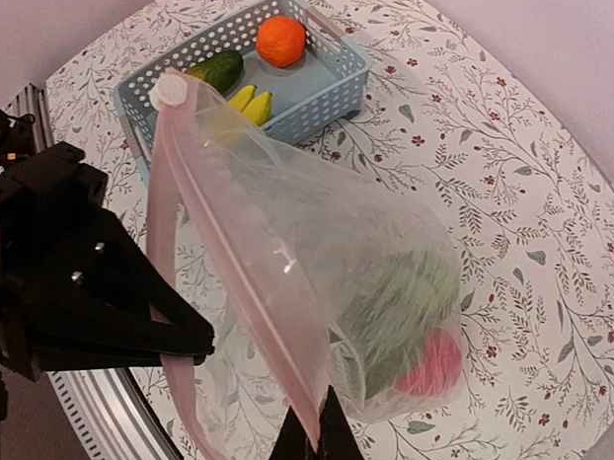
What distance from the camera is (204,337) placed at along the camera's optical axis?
0.454 feet

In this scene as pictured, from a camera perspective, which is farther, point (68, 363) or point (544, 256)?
point (544, 256)

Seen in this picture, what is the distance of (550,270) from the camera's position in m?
0.35

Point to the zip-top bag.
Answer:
(320, 247)

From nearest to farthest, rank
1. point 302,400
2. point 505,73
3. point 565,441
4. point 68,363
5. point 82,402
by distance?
point 302,400 → point 68,363 → point 565,441 → point 82,402 → point 505,73

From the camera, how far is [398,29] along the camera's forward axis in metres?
0.47

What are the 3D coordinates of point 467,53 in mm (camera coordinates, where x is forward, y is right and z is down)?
(447, 257, -282)

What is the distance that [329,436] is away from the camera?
6.5 centimetres

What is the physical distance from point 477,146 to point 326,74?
0.23m

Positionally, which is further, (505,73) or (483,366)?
(505,73)

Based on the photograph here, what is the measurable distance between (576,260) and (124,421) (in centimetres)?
62.9

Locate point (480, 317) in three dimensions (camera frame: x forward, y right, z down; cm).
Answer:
(34.5, 20.0, 10.2)

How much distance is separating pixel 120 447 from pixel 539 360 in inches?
21.38

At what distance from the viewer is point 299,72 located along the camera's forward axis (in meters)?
0.45

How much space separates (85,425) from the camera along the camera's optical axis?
34.3 cm

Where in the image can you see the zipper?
(225, 276)

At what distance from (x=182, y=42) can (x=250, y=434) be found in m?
0.51

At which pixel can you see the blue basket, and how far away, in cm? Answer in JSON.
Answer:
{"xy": [339, 84], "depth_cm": 34.8}

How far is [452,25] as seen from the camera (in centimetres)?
46.7

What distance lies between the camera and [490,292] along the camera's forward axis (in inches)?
13.81
